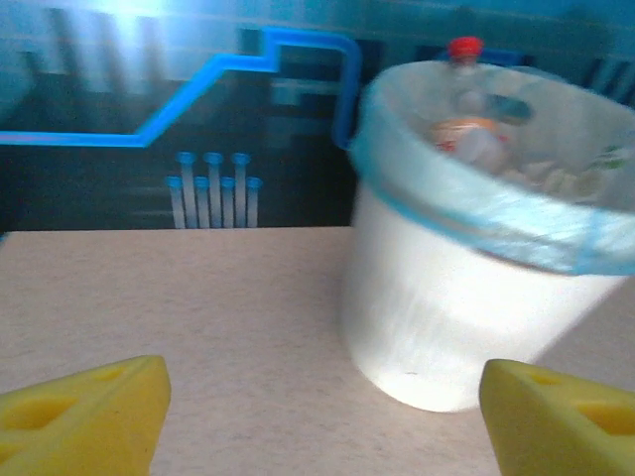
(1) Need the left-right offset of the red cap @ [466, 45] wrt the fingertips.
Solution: 5.4 in to the right
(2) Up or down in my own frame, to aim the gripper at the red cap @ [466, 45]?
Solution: up
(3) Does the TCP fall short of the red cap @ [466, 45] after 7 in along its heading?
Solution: yes
